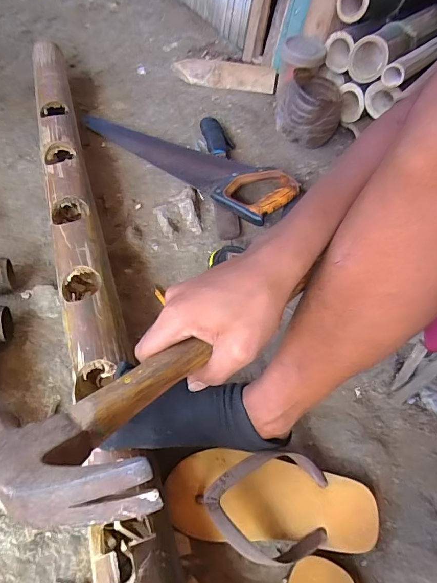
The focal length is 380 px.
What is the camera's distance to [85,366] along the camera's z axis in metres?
0.454

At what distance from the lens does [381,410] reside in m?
0.573

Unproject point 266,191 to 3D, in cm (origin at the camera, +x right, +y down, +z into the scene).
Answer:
(10.2, -21.5, 80.6)

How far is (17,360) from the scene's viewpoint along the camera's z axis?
1.728ft

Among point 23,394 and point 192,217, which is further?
point 192,217

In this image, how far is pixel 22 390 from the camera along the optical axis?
50.6 centimetres

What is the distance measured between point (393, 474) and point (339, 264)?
0.377 metres

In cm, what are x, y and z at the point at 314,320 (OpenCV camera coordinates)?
(7.9, 2.3, 32.5)

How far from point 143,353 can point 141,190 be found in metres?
0.555

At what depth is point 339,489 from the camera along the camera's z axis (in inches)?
18.80

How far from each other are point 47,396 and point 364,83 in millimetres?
923

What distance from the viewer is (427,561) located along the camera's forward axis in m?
0.462

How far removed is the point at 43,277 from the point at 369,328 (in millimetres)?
515

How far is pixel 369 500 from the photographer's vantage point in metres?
0.480

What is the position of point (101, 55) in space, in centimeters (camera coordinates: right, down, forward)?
(-35.3, -71.7, 109.6)

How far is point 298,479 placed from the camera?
474 millimetres

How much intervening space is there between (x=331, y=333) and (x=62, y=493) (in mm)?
224

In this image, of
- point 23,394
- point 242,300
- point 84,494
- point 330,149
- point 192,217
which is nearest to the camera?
point 84,494

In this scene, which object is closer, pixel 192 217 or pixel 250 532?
pixel 250 532

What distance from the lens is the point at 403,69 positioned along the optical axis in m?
0.779

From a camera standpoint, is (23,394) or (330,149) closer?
(23,394)

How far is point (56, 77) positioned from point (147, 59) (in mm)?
404

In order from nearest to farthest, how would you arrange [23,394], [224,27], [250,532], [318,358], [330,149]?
[318,358] → [250,532] → [23,394] → [330,149] → [224,27]
